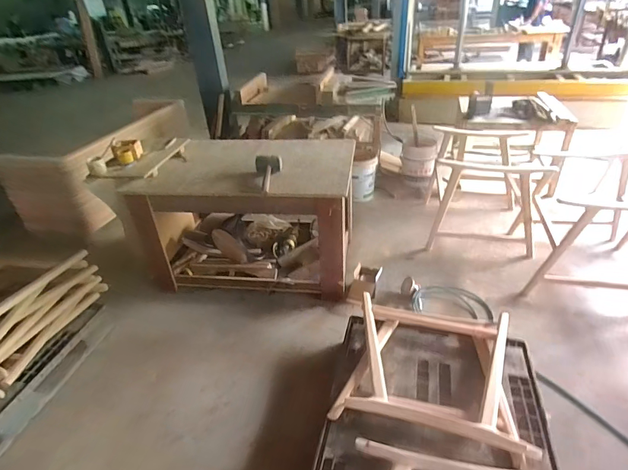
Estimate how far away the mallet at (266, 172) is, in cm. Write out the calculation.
Opposite edges: (266, 155), (266, 192)
Actual size ~ 17.9 cm
Apparent size = 192 - 155 = 37 px
Focal length ~ 380 px
Distance = focal length * actual size / apparent size = 380 * 17.9 / 37 = 183.8 cm
